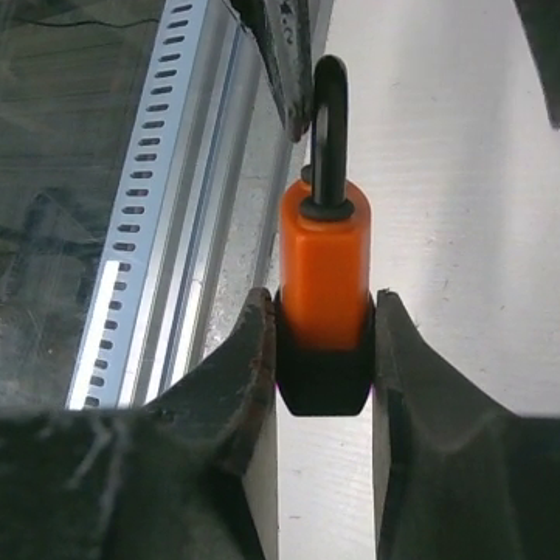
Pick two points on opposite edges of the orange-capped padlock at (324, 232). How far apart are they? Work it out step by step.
Actual size ≈ 5.8 cm
Edges: (324, 58), (324, 349)
Apparent size = 349 - 58 = 291 px
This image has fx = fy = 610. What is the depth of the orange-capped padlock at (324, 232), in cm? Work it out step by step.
Depth = focal length × actual size / apparent size = 610 × 5.8 / 291 = 12.2 cm
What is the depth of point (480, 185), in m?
0.256
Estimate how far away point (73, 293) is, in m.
0.354
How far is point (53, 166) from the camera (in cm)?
39.5
